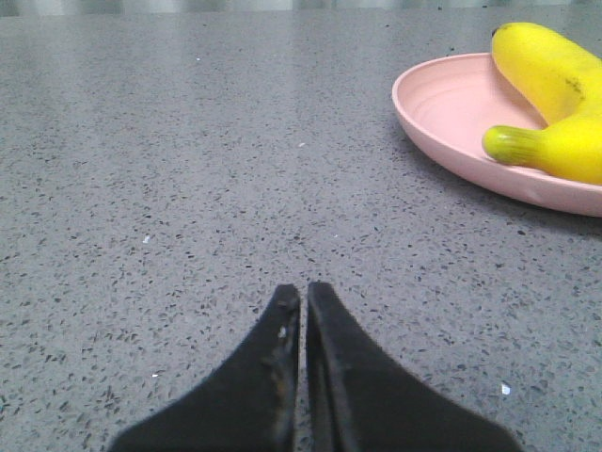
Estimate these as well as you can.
**Please determine whether the banana at (555, 103) exceeds 200 millimetres in straight-line distance from the gripper's fingertips.**
Yep

**To get the plate at (451, 103) over to the banana at (555, 103), would it have to go right or left in the image?**
Right

**If the gripper moves 500 millimetres straight forward, do its fingertips overshoot the position level with the plate at (451, 103)?**
Yep

